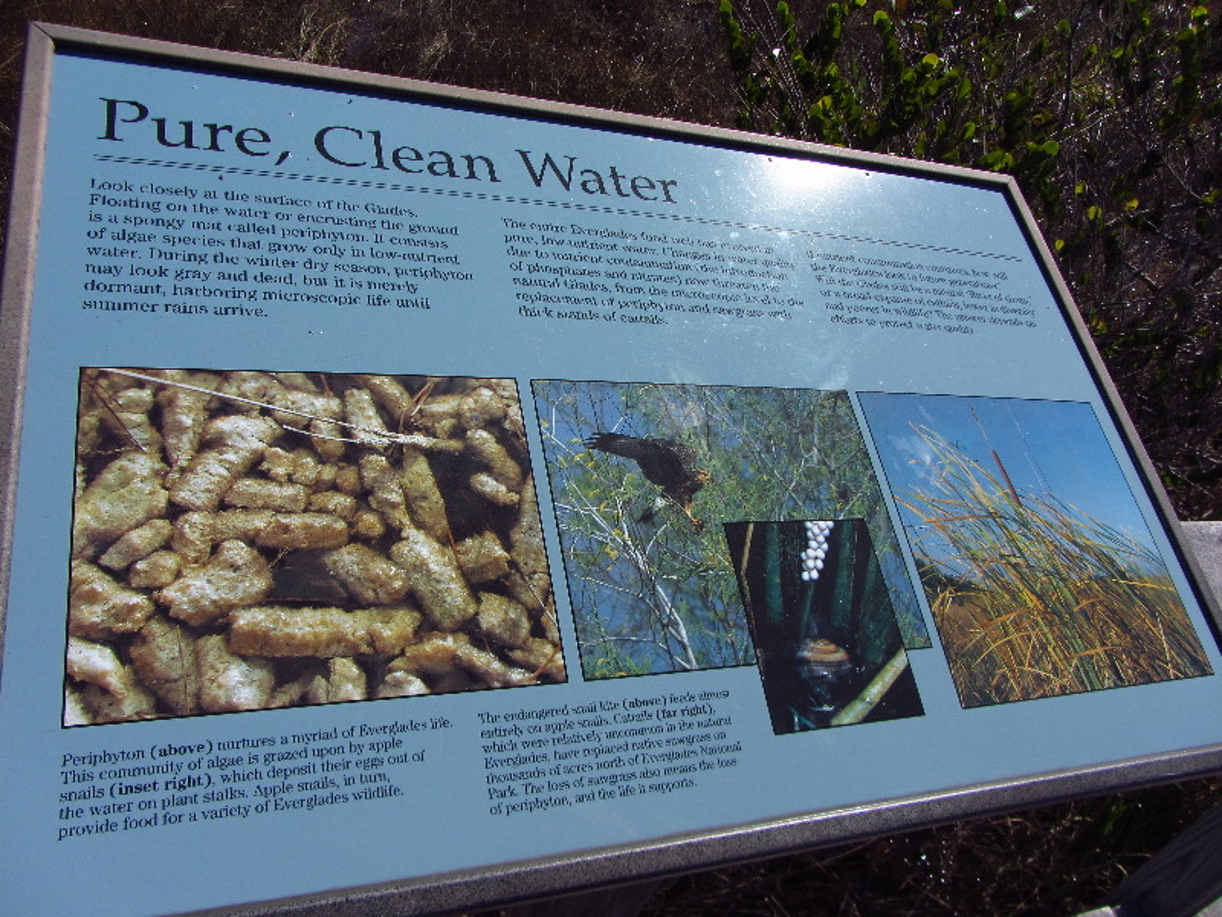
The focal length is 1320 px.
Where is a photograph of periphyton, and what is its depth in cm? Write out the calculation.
Position in the image: (298, 543)
Opposite edges: (74, 547), (541, 538)
Apparent span = √((541 - 74)² + (547 - 538)²) = 467 px
Actual span ≈ 29.4 cm
Depth = focal length · actual span / apparent span = 1320 · 29.4 / 467 = 83.1 cm
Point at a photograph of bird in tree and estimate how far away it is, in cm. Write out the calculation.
Position in the image: (685, 503)
Opposite edges: (562, 537), (874, 476)
Apparent span = √((874 - 562)² + (537 - 476)²) = 318 px
Actual span ≈ 22.4 cm
Depth = focal length · actual span / apparent span = 1320 · 22.4 / 318 = 93.0 cm
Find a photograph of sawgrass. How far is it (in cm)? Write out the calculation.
Position in the image: (1030, 547)
Opposite edges: (911, 398), (1134, 682)
Apparent span = √((1134 - 911)² + (682 - 398)²) = 361 px
Actual span ≈ 28.6 cm
Depth = focal length · actual span / apparent span = 1320 · 28.6 / 361 = 104.6 cm
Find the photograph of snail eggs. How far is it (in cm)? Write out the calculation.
Position in the image: (822, 624)
Opposite edges: (776, 523), (865, 722)
Apparent span = √((865 - 776)² + (722 - 523)²) = 218 px
Actual span ≈ 15.2 cm
Depth = focal length · actual span / apparent span = 1320 · 15.2 / 218 = 92.0 cm
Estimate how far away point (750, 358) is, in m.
1.030
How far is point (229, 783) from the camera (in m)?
0.756
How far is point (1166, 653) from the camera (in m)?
1.049
